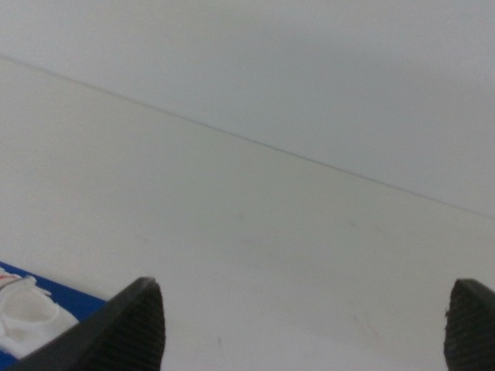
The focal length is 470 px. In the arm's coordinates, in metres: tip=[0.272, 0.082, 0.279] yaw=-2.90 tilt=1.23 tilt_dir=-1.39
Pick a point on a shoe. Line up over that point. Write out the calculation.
Shoe: pixel (2, 308)
Going straight down, the gripper lands: below the picture
Gap right in the picture ≈ -0.183 m
Gap up in the picture ≈ 0.141 m
Picture right, in the arm's axes = (cos(yaw), sin(yaw)) = (cos(-2.90), sin(-2.90)) = (-0.971, -0.239)
Picture up, in the arm's axes = (-sin(yaw), cos(yaw)) = (0.239, -0.971)
Move = gap right · picture right + gap up · picture up = -0.183 · (-0.971, -0.239) + 0.141 · (0.239, -0.971) = (0.211, -0.093) m
Target = tip + move = (0.272, 0.082) + (0.211, -0.093) = (0.483, -0.011) m
Length of the move = √(0.211² + (-0.093)²) = 0.231 m
Lined up before the move (within 0.02 m)? 0.231 ≥ 0.02, so no
